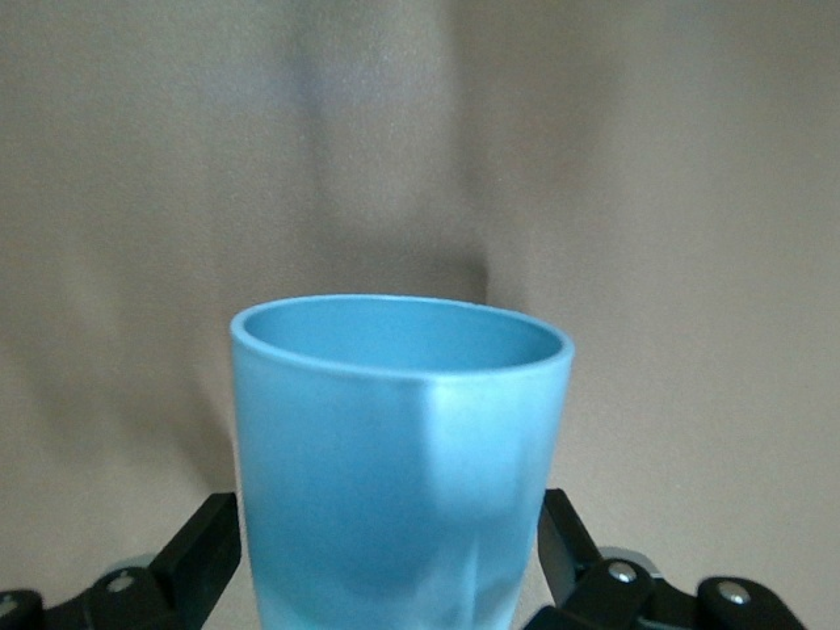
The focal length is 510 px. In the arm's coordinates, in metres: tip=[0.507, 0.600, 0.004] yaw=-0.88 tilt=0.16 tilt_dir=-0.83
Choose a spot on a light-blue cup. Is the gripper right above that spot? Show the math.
Light-blue cup: at (398, 419)
Spot straight below the gripper: (389, 501)
Offset right in the image ~ -0.004 m
Offset up in the image ~ 0.046 m
Image right, in the arm's axes = (cos(yaw), sin(yaw)) = (cos(-0.88), sin(-0.88)) = (0.637, -0.771)
Image up, in the arm's axes = (-sin(yaw), cos(yaw)) = (0.771, 0.637)
Move = offset right * image right + offset up * image up = -0.004 * (0.637, -0.771) + 0.046 * (0.771, 0.637) = (0.033, 0.032) m
New position = tip + move = (0.507, 0.600) + (0.033, 0.032) = (0.540, 0.632) m
Distance to move = sqrt(0.033**2 + 0.032**2) = 0.046 m
Lined up (within 0.02 m)? 0.046 >= 0.02, so no
